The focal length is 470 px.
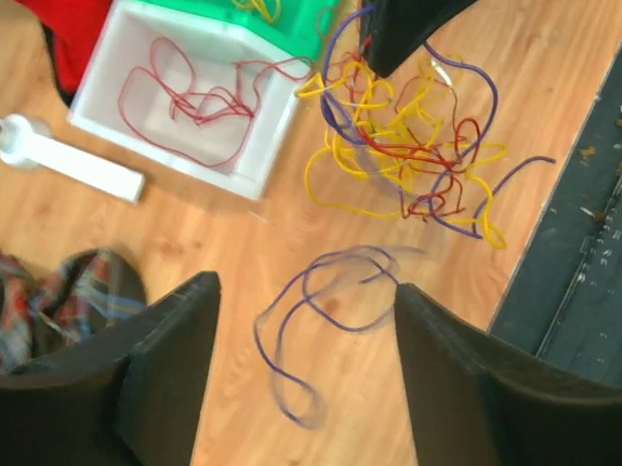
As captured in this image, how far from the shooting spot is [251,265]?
41.6 cm

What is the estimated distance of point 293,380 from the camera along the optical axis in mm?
390

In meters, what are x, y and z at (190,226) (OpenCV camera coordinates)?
(-0.114, -0.006, 0.443)

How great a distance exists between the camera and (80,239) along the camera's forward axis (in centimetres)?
49.0

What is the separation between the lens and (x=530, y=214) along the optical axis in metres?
0.341

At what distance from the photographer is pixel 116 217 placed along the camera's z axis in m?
0.476

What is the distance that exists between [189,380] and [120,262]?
35.9 cm

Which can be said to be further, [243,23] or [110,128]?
[110,128]

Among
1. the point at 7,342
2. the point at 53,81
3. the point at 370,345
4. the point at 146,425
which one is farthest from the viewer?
the point at 53,81

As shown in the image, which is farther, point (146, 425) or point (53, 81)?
point (53, 81)

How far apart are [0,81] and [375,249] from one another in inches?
20.25

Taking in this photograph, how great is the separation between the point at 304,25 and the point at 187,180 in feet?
0.590

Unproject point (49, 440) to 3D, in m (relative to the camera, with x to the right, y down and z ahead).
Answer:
(-0.032, 0.025, 0.056)

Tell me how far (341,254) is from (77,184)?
1.011ft

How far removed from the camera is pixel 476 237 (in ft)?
1.154

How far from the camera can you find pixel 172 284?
443 millimetres

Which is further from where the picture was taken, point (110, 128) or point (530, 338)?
point (110, 128)

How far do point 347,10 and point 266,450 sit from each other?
0.386m

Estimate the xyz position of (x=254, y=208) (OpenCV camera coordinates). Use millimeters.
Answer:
(-51, -22, 421)

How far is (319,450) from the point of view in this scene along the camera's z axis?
0.376m

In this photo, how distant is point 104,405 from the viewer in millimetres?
70

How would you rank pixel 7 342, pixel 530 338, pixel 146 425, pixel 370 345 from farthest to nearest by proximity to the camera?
pixel 7 342, pixel 370 345, pixel 530 338, pixel 146 425

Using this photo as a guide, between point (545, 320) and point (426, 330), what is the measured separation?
269mm
